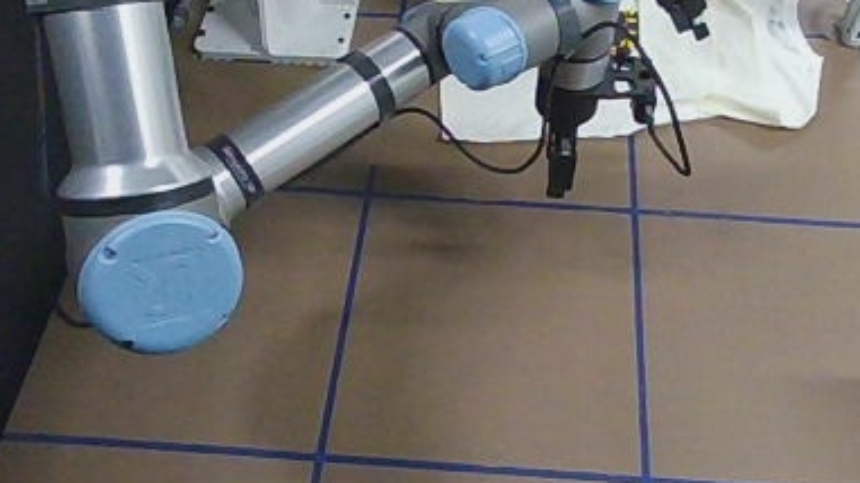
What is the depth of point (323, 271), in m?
1.174
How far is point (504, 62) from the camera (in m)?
0.782
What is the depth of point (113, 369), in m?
1.090
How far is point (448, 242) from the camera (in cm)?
120.2
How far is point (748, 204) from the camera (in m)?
1.247
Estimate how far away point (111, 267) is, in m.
0.597
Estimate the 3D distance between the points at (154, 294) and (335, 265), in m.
0.564
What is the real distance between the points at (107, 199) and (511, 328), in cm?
62.5
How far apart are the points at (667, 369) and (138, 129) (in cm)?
73.3
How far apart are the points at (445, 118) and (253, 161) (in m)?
0.567
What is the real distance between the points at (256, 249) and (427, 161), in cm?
29.0
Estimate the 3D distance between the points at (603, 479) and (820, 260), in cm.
46.0
